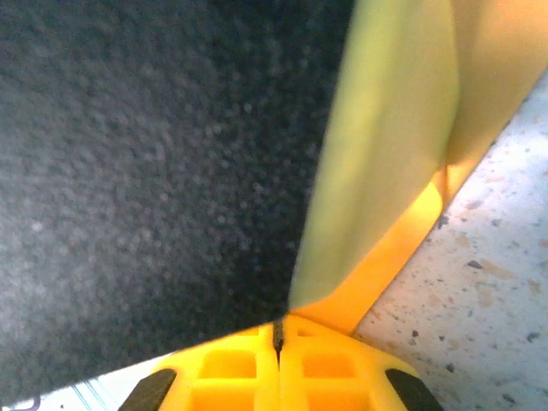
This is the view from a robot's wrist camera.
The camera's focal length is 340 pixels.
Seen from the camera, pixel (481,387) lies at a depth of 6.2 centimetres.
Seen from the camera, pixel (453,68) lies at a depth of 4.4 centimetres.
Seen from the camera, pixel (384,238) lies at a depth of 6.8 centimetres.
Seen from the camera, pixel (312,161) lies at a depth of 2.8 centimetres.
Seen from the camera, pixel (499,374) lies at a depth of 6.0 centimetres.
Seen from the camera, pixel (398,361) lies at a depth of 6.5 centimetres.
